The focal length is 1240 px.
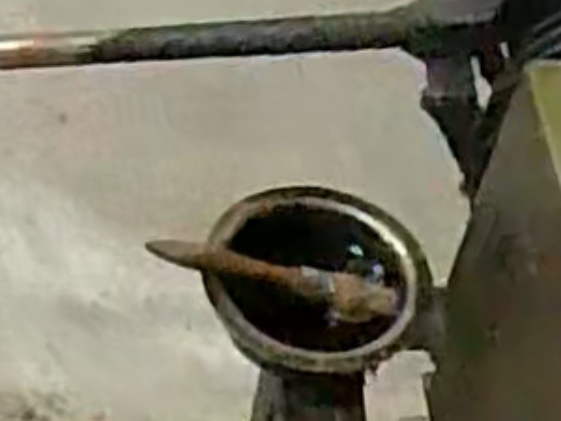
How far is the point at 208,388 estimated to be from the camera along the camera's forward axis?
1.562 meters

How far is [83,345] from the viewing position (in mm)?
1655

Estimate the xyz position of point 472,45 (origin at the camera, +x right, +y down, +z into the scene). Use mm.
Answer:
(97, -84, 645)

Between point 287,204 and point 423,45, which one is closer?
point 423,45

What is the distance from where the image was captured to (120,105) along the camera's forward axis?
6.117ft

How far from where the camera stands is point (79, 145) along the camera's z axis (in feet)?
6.265

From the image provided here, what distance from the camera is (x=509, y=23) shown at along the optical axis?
2.085ft

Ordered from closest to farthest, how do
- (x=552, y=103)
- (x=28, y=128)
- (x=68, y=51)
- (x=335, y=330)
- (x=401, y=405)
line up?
(x=552, y=103) → (x=68, y=51) → (x=335, y=330) → (x=401, y=405) → (x=28, y=128)

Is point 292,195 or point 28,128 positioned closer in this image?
point 292,195

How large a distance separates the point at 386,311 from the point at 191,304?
2.993 feet

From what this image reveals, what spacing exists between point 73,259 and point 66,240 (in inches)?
1.24

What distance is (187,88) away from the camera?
185.0 centimetres

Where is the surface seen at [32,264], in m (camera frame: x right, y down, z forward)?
(-0.348, 0.076, 1.719)

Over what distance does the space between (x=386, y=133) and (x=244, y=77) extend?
222mm

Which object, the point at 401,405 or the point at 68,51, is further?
the point at 401,405

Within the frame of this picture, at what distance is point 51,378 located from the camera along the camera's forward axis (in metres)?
1.645

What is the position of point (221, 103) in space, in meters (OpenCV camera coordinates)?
(-0.089, -0.160, 1.867)

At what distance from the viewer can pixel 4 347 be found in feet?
5.516

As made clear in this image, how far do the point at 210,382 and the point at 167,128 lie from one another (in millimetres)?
474

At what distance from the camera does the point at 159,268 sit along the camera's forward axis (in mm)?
1643

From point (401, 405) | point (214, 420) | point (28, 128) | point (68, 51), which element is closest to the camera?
point (68, 51)

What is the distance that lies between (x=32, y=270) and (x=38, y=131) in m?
0.296

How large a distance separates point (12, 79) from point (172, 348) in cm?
51.7
